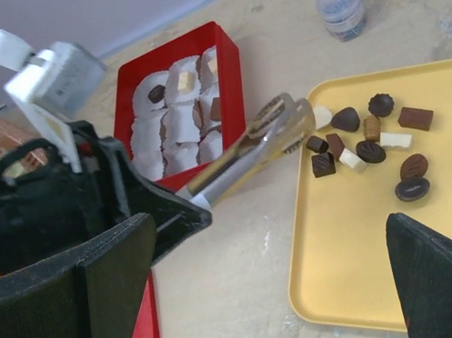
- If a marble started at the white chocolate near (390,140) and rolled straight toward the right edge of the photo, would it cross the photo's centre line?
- No
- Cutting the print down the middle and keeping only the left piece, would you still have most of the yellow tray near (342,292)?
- No
